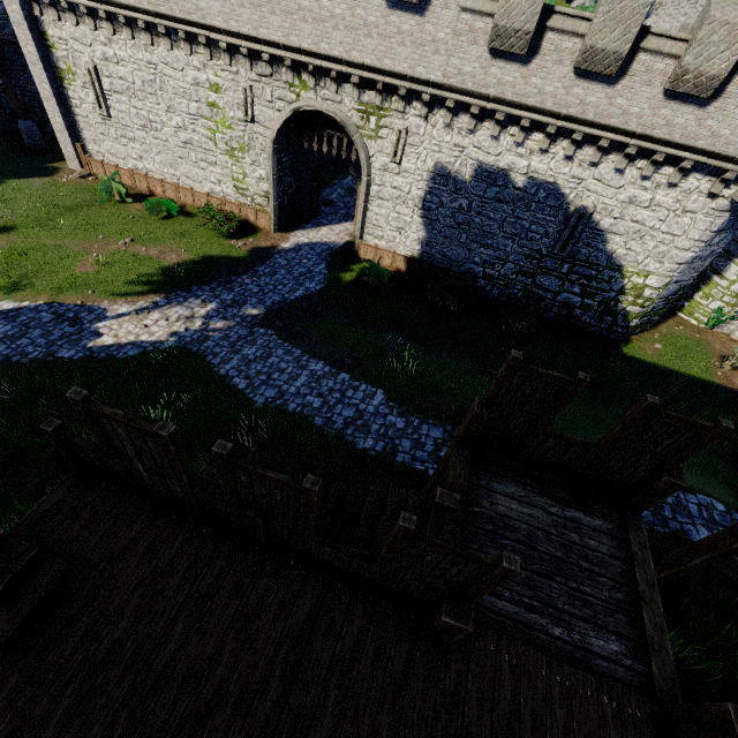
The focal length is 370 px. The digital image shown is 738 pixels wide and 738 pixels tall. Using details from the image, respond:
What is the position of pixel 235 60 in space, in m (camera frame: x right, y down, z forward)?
(-5.84, -13.52, 16.17)

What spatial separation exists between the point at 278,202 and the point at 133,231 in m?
7.60

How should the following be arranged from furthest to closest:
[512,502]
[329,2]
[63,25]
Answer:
1. [63,25]
2. [329,2]
3. [512,502]

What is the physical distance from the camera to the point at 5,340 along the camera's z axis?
13.0 metres

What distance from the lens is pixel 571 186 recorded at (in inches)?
604

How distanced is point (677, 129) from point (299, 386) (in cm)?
1590

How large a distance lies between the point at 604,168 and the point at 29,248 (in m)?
25.0

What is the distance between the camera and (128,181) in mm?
22016

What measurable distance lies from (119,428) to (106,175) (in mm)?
25574

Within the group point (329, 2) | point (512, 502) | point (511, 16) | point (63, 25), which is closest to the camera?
point (512, 502)

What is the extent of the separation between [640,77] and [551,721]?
17409 mm

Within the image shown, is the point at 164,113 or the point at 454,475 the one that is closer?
the point at 454,475

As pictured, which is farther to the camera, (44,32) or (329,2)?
(44,32)

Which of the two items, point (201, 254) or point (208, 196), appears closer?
point (201, 254)

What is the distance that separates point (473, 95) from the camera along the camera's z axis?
14047mm

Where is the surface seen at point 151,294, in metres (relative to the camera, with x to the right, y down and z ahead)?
(-9.37, -3.21, 15.91)

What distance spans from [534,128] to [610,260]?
6.70 meters

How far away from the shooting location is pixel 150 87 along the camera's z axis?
18.1 m

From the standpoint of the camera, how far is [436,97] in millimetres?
14781

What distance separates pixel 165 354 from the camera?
12.7 m

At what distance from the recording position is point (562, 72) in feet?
42.1

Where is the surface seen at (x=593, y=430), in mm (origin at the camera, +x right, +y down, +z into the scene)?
(7830, 2154, 12883)

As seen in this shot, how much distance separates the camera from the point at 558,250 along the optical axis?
55.8 ft
